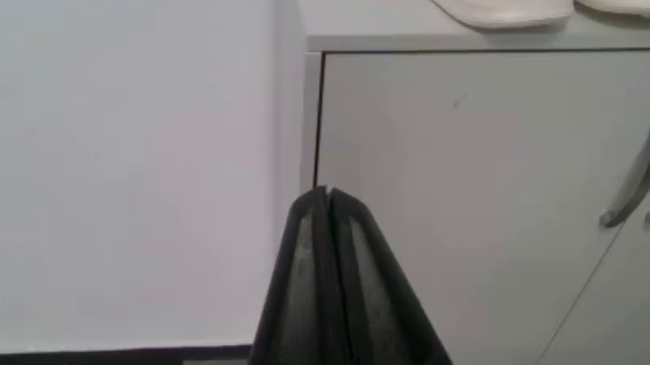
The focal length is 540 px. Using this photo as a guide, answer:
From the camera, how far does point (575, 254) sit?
0.496m

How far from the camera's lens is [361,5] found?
0.363 meters

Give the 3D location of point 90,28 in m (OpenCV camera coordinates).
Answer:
(-0.273, -0.178, 0.609)

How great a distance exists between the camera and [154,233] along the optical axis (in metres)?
0.790

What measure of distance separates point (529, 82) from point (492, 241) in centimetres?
15.0

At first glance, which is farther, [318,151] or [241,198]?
[241,198]

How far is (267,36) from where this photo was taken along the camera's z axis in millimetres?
637

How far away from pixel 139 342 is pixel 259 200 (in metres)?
0.405

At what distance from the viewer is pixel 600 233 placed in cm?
48.1

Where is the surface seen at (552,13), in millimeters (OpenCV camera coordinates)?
(137, -102, 344)

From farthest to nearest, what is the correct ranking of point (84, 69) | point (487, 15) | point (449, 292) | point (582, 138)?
point (84, 69) → point (449, 292) → point (582, 138) → point (487, 15)

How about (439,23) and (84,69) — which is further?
(84,69)

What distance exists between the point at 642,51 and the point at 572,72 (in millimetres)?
47

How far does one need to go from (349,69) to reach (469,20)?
78mm

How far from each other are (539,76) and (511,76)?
0.020m

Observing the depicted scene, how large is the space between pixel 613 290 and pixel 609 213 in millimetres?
120

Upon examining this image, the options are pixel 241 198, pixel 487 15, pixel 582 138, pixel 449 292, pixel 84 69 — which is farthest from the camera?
pixel 241 198

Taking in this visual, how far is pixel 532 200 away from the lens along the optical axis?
1.457ft

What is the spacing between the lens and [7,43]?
60.1cm

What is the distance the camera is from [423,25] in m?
0.345

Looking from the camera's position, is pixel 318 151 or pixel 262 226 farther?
pixel 262 226

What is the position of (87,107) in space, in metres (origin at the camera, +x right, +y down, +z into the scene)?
(-0.303, -0.096, 0.660)

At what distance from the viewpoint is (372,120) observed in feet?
1.212
